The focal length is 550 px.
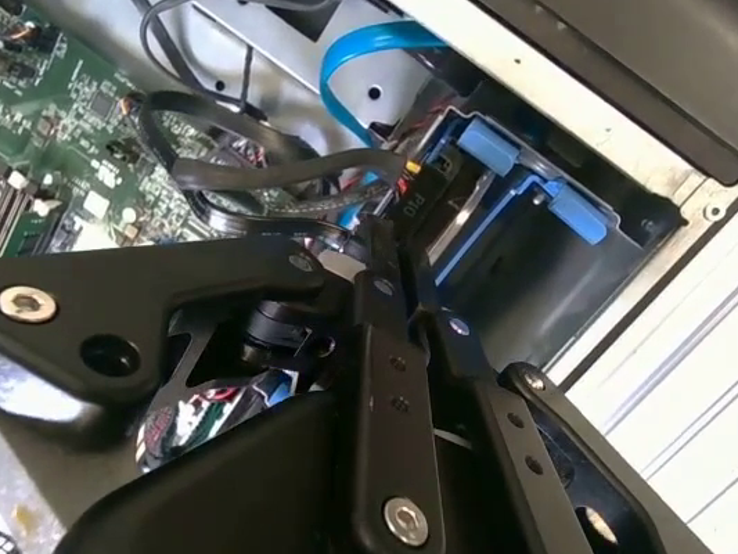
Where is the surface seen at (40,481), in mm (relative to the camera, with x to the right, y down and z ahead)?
(-38, 24, 63)

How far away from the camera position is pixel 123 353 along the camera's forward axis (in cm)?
7.3

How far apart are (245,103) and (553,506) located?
268mm

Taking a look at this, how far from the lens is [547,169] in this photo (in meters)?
0.16

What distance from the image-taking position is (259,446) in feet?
0.25

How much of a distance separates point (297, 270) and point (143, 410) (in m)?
0.05

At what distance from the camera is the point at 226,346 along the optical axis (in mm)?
106

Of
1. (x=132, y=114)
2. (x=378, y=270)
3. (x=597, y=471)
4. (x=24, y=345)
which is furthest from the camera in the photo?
(x=132, y=114)

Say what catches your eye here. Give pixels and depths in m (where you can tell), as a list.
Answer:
- light blue cable (344, 50)
- green motherboard (40, 114): 0.317 m
- disk (460, 218): 0.167 m
- black connector (406, 195): 0.163 m
- dark cable (226, 176)

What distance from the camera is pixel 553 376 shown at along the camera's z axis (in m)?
0.15

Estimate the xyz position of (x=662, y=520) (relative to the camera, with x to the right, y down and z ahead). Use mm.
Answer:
(49, 40, 90)

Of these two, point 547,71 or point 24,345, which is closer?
point 24,345

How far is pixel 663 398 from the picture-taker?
322 mm

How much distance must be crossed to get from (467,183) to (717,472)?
286mm

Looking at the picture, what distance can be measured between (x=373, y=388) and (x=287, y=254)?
0.04 meters

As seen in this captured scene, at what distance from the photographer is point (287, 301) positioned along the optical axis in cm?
10.6

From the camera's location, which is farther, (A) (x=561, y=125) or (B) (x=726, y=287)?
(B) (x=726, y=287)

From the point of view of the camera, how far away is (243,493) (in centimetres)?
6.7
